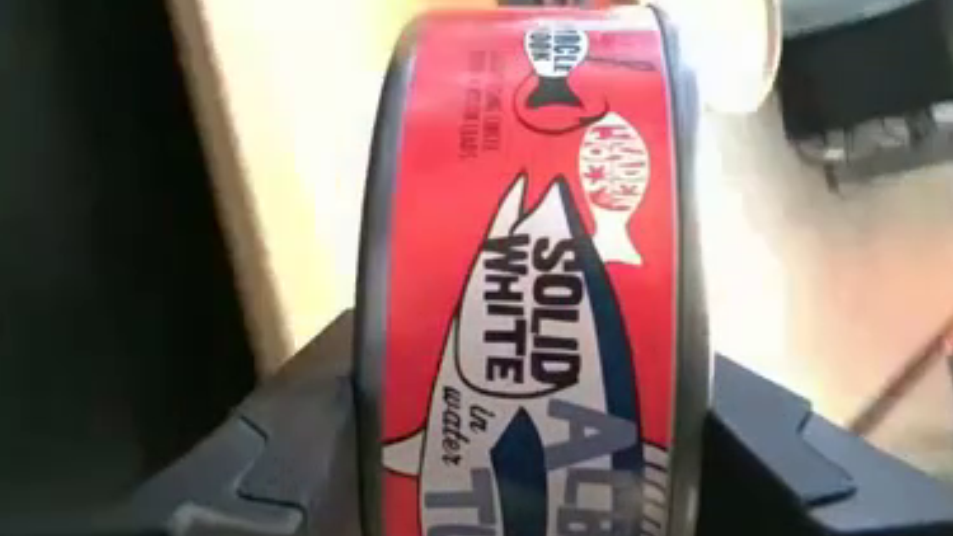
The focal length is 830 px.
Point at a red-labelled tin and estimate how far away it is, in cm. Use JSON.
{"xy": [532, 341], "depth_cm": 7.6}
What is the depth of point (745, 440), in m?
0.07
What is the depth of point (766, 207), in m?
2.40
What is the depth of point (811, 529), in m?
0.06
